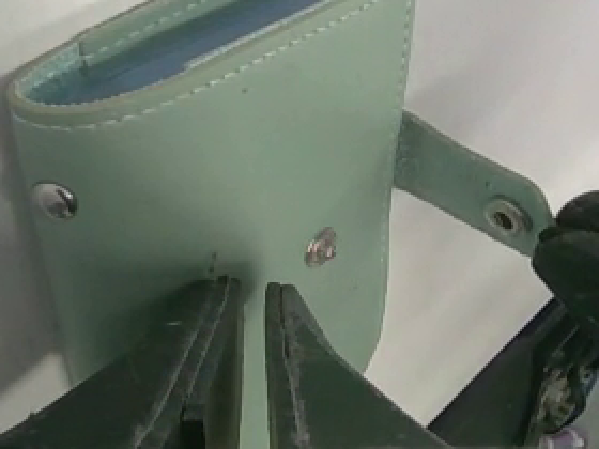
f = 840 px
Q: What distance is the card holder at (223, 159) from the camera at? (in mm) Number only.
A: 132
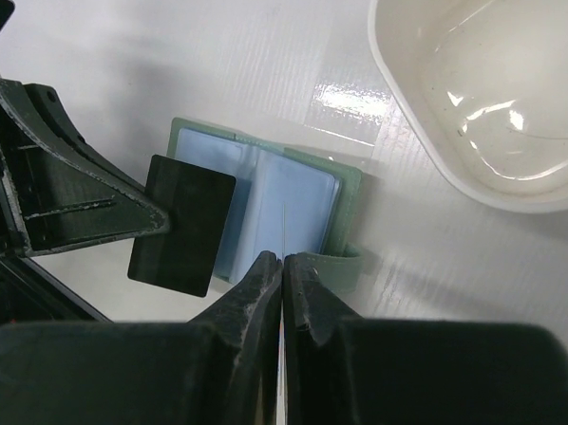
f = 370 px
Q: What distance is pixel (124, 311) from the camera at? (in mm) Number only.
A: 328
